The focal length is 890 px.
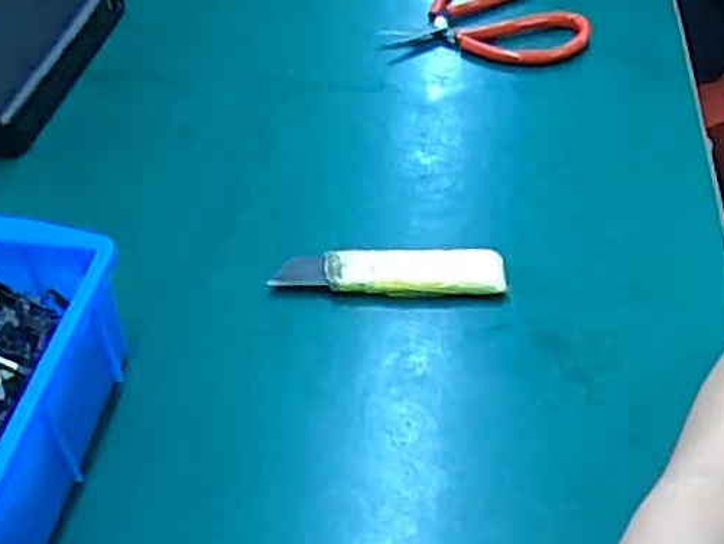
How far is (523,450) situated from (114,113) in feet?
1.01

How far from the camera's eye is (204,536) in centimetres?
34.0

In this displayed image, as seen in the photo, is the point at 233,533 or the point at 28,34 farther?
the point at 28,34

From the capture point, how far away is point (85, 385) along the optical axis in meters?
0.34

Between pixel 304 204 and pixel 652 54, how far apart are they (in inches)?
9.76

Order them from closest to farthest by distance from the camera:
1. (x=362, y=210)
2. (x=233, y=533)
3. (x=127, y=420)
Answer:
(x=233, y=533) → (x=127, y=420) → (x=362, y=210)

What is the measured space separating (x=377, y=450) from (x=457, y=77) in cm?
25.9

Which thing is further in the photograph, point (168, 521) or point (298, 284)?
point (298, 284)

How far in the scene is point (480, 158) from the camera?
47.5cm

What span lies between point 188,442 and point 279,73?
0.819 ft

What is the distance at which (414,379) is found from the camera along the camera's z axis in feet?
1.24

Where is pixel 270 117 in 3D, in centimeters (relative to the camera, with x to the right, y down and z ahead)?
(-5.1, -8.6, 50.1)

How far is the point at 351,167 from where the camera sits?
0.47 m

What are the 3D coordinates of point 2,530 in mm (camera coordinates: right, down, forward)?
(-117, 84, 295)

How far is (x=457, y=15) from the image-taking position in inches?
22.21

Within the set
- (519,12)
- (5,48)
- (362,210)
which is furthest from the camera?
(519,12)

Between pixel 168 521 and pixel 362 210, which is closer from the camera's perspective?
pixel 168 521

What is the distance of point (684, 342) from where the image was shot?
0.38 m

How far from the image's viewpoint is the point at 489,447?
1.162 feet

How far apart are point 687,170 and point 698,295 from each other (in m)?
0.10

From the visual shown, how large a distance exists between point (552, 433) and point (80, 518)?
188 mm

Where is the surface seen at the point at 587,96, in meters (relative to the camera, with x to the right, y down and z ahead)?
(0.132, -0.103, 0.515)

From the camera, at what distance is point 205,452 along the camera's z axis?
366 mm
